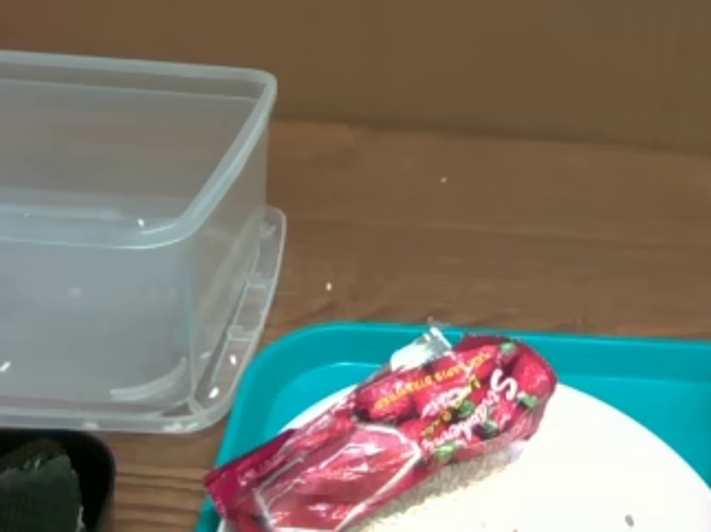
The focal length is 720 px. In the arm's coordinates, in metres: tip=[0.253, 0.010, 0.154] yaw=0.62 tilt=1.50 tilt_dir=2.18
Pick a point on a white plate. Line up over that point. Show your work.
White plate: pixel (602, 467)
Where the gripper would land: below the image
Error right in the image ≈ 0.089 m
Error up in the image ≈ 0.140 m
Image right, in the arm's axes = (cos(yaw), sin(yaw)) = (cos(0.62), sin(0.62)) = (0.814, 0.581)
Image up, in the arm's axes = (-sin(yaw), cos(yaw)) = (-0.581, 0.814)
Move = error right × image right + error up × image up = 0.089 × (0.814, 0.581) + 0.140 × (-0.581, 0.814) = (-0.009, 0.166) m
Goal = tip + move = (0.253, 0.010) + (-0.009, 0.166) = (0.244, 0.176) m
Distance to move = √((-0.009)² + 0.166²) = 0.166 m
Already lined up (within 0.02 m)? 0.166 ≥ 0.02, so no
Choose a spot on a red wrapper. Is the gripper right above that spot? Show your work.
Red wrapper: pixel (445, 412)
Where the gripper would land: below the image
Error right in the image ≈ 0.021 m
Error up in the image ≈ 0.142 m
Image right, in the arm's axes = (cos(yaw), sin(yaw)) = (cos(0.62), sin(0.62)) = (0.814, 0.581)
Image up, in the arm's axes = (-sin(yaw), cos(yaw)) = (-0.581, 0.814)
Move = error right × image right + error up × image up = 0.021 × (0.814, 0.581) + 0.142 × (-0.581, 0.814) = (-0.065, 0.128) m
Goal = tip + move = (0.253, 0.010) + (-0.065, 0.128) = (0.188, 0.138) m
Distance to move = √((-0.065)² + 0.128²) = 0.144 m
Lined up (within 0.02 m)? 0.144 ≥ 0.02, so no
